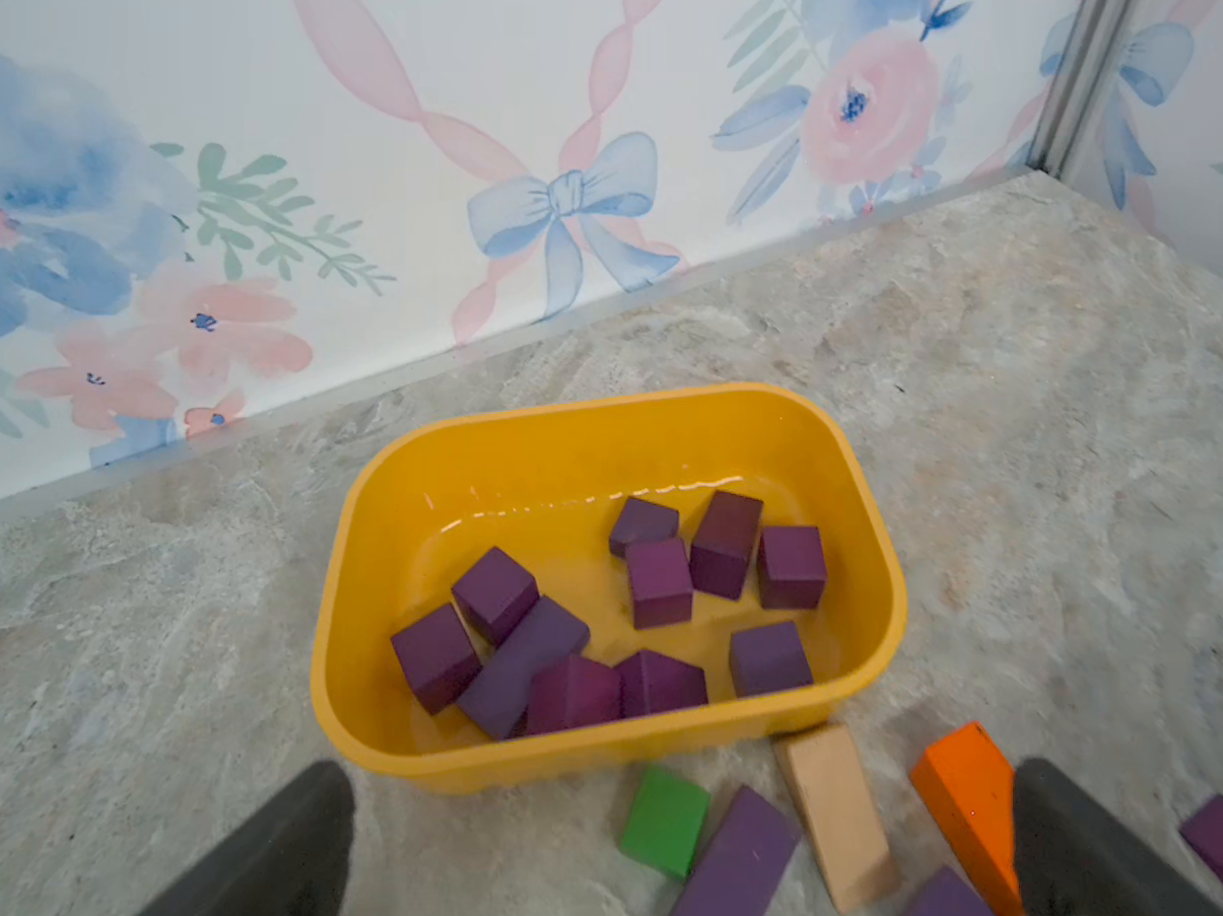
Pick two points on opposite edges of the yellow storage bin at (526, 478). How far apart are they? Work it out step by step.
Actual span ≈ 24.4 cm
Opposite edges: (318, 631), (885, 530)
Span in the image = √((885 - 318)² + (631 - 530)²) = 576 px
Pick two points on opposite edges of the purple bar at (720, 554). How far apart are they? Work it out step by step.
Actual span ≈ 5.1 cm
Opposite edges: (711, 593), (736, 494)
Span in the image = √((736 - 711)² + (593 - 494)²) = 102 px
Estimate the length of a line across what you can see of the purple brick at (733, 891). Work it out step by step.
Actual span ≈ 3.1 cm
Opposite edges: (692, 870), (767, 908)
Span in the image = √((767 - 692)² + (908 - 870)²) = 84 px
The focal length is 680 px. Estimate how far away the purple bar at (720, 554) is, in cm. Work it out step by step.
Distance from the camera = focal length × actual span / span in the image = 680 × 5.1 / 102 = 34.0 cm
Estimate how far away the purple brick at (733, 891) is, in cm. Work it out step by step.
Distance from the camera = focal length × actual span / span in the image = 680 × 3.1 / 84 = 25.1 cm
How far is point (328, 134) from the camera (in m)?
0.39
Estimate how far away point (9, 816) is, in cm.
28.9
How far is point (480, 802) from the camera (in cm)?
29.4
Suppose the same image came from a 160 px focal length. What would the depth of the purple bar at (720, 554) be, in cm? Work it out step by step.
Distance from the camera = focal length × actual span / span in the image = 160 × 5.1 / 102 = 8.0 cm
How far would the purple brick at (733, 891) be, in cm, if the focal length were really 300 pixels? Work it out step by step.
Distance from the camera = focal length × actual span / span in the image = 300 × 3.1 / 84 = 11.1 cm
